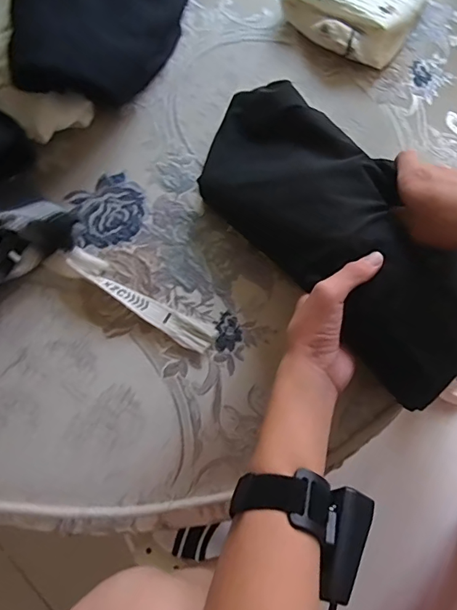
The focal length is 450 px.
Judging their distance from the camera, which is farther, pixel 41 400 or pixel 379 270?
pixel 41 400

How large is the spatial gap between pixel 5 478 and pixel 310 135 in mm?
401

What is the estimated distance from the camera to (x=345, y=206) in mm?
374

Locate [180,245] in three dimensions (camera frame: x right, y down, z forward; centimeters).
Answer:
(-4.4, -5.7, 43.8)

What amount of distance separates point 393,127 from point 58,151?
343 mm

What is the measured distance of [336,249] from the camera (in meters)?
0.359

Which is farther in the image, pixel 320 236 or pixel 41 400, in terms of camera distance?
pixel 41 400

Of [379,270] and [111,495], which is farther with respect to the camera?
[111,495]

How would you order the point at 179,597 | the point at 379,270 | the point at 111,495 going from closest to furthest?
the point at 179,597
the point at 379,270
the point at 111,495

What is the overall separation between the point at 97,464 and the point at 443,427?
2.154ft

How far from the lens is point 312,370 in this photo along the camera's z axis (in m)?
0.335

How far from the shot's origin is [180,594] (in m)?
0.300

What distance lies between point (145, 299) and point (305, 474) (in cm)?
21.4

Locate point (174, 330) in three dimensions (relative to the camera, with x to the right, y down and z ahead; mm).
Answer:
(-46, 22, 414)

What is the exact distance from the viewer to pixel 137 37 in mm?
470

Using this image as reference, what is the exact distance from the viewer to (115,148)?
475 mm

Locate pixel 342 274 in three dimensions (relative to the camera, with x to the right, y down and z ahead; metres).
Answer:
(0.089, -0.024, 0.341)

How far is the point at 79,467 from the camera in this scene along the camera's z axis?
0.410 metres

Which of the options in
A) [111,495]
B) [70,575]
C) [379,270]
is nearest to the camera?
[379,270]

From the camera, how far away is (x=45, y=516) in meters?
0.411

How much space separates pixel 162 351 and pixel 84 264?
11.0 cm

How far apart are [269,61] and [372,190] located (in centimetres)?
20.2

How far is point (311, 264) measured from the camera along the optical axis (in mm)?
365
